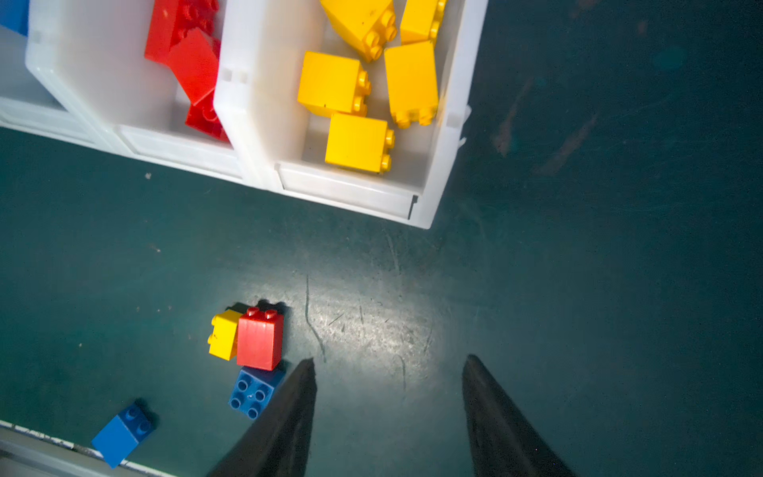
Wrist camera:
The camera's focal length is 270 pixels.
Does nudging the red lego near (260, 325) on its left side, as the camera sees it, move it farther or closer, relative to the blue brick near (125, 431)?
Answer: Farther.
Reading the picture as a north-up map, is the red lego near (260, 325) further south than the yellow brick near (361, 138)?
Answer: Yes.
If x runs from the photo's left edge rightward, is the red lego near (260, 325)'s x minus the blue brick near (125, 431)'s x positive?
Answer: Yes.
